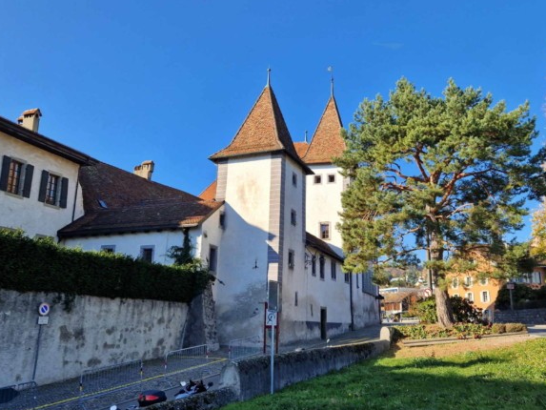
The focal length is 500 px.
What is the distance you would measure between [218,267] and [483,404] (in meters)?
20.3

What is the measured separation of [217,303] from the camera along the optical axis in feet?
90.5

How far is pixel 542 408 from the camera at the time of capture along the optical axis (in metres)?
8.75

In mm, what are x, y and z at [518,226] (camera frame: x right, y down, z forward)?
(11001, 958, 21978)

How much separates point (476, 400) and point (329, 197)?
109 ft

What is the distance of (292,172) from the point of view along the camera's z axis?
30909 millimetres

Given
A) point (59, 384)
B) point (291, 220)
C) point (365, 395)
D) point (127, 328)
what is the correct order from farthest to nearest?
1. point (291, 220)
2. point (127, 328)
3. point (59, 384)
4. point (365, 395)

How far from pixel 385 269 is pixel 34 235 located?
17631 millimetres

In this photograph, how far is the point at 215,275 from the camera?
27821 mm

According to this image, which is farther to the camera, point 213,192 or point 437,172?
point 213,192

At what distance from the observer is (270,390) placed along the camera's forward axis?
1221cm

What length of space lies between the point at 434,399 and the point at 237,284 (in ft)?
60.9

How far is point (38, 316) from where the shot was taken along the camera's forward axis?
52.1 ft

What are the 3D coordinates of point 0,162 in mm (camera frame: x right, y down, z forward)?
(-12494, -1947, 22958)

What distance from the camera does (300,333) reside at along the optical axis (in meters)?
30.4

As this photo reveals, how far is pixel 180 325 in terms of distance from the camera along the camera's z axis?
2348 centimetres

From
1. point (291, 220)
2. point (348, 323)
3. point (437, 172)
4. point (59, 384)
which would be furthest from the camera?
point (348, 323)

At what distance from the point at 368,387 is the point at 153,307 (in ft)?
40.4

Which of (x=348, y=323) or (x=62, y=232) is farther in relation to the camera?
(x=348, y=323)

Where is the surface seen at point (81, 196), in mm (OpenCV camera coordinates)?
(-11079, -471, 28895)

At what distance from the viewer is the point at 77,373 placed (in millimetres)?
17066

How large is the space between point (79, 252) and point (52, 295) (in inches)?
72.8
